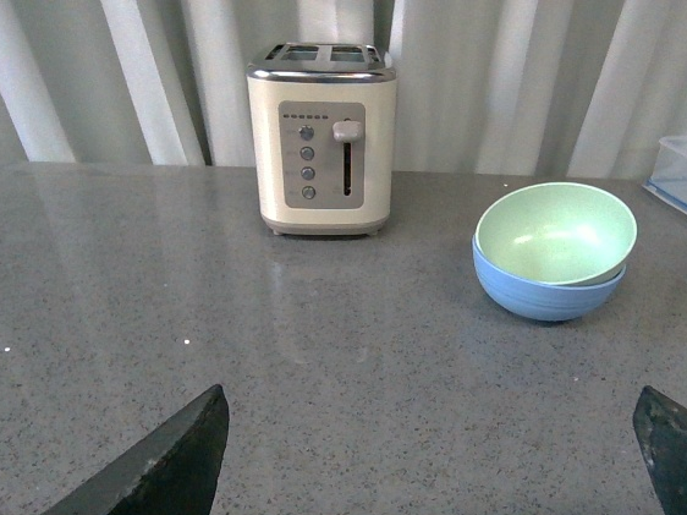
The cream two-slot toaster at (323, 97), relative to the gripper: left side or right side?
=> Left.
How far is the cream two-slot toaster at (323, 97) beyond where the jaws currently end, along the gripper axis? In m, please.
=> 0.422 m.
